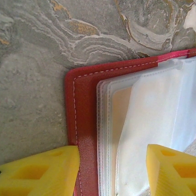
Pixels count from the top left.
What's the horizontal offset of the open card holder at [81, 110] from the tool tip in this view? Left by 14 mm.
